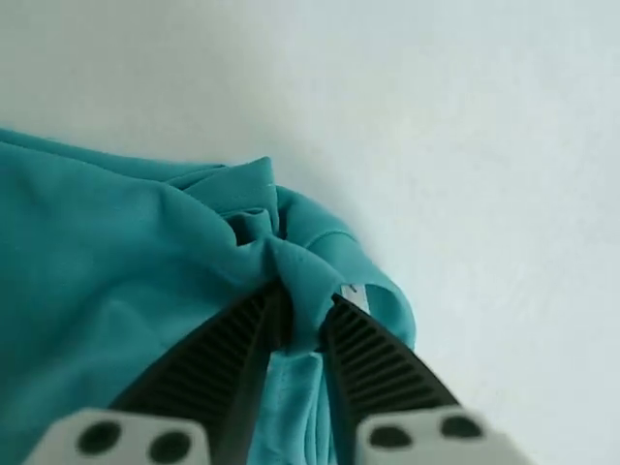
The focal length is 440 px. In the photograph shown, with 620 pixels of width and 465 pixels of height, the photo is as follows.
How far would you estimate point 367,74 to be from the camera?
0.162 metres

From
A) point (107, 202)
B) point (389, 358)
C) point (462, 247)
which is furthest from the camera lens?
point (462, 247)

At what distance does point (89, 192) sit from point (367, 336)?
103 millimetres

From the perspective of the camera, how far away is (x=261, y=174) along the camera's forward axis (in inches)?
5.87

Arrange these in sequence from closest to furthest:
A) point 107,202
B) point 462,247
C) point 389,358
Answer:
1. point 389,358
2. point 107,202
3. point 462,247

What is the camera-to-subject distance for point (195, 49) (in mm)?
158

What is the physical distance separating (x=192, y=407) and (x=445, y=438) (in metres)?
0.047

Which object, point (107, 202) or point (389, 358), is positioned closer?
point (389, 358)

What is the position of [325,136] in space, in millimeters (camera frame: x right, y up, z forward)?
(2, 37, 167)

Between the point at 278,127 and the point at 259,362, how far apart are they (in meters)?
0.092

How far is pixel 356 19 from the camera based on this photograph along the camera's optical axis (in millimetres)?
157

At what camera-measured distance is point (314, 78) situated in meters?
0.162

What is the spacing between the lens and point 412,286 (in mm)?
182

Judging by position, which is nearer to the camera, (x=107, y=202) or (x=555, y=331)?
(x=107, y=202)

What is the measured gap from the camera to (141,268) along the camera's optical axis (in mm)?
150

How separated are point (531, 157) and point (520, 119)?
0.015m

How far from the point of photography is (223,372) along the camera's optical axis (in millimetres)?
94

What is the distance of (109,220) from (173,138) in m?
0.040

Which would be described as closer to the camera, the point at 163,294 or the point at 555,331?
the point at 163,294

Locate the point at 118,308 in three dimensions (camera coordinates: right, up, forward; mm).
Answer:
(-68, -26, 149)

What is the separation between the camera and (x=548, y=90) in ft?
0.540

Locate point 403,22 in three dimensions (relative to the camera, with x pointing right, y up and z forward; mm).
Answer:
(30, 76, 158)

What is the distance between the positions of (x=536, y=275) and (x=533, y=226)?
0.021m
